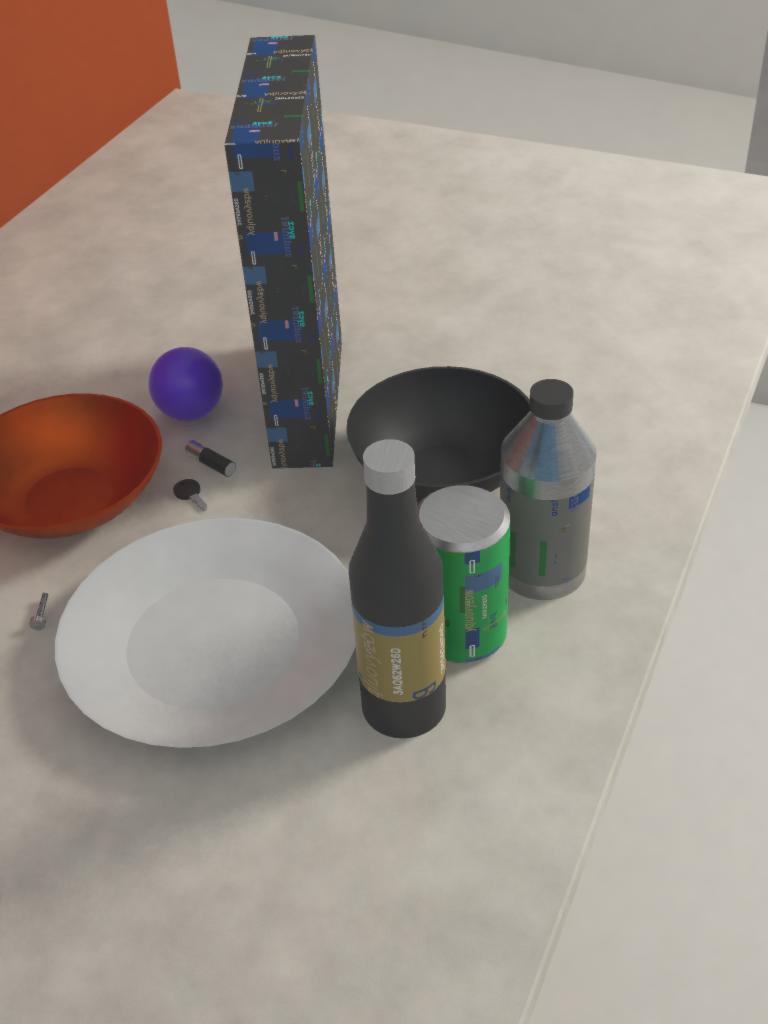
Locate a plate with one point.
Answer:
[206, 633]

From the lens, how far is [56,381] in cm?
118.0

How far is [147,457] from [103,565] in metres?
0.128

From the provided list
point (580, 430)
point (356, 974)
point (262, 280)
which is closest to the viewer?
point (356, 974)

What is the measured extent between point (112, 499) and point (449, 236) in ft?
1.686

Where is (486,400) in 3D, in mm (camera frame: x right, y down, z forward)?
(89, -97, 1071)

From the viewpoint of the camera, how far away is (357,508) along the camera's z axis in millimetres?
1026

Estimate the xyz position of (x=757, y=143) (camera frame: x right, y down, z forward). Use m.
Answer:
(0.636, -0.628, 2.092)

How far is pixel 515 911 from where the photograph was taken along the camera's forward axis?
0.752 m

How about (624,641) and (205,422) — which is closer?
(624,641)

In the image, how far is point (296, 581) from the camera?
37.54 inches

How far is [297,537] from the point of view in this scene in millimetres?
970

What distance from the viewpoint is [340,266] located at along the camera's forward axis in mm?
1307

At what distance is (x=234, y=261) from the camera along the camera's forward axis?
4.347ft

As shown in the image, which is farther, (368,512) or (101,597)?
(101,597)

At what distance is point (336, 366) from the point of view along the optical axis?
3.709 ft

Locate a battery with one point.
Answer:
(210, 458)

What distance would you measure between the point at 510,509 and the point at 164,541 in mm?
281

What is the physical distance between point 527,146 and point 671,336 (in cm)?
42.0
